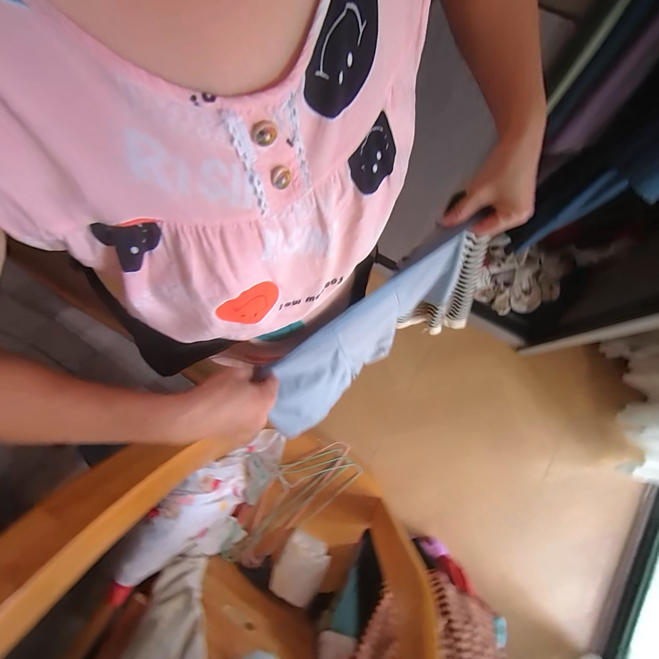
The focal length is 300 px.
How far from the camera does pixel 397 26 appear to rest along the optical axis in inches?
7.31

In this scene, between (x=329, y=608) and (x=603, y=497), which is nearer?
(x=329, y=608)

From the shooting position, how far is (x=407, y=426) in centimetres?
129.2

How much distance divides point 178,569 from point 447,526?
946mm

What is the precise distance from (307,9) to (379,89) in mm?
71

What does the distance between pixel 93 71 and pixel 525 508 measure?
150.3cm

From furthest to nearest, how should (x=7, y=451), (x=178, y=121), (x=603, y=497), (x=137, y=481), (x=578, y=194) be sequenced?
(x=603, y=497)
(x=7, y=451)
(x=578, y=194)
(x=137, y=481)
(x=178, y=121)

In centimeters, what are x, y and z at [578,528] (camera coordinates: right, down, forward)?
(88.0, 70.4, 106.1)

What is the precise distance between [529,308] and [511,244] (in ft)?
0.865

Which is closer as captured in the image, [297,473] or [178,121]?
[178,121]

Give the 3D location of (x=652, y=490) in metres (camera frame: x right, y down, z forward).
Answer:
(1.031, 0.515, 0.959)

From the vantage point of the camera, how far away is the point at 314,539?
0.806 m

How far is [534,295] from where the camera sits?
1.040 meters

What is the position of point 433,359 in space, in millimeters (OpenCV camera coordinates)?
(454, 131, 1318)

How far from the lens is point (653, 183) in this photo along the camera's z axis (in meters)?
0.523

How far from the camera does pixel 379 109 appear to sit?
0.210 m

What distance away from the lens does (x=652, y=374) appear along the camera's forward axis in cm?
101.6

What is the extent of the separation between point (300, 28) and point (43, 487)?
115.7cm

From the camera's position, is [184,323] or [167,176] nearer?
[167,176]

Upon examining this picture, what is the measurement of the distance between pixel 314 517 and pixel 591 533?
39.23 inches

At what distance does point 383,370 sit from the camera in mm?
1154

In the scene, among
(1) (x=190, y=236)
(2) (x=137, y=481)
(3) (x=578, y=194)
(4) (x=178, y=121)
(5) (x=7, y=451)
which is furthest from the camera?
(5) (x=7, y=451)

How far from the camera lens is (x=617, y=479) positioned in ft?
3.355
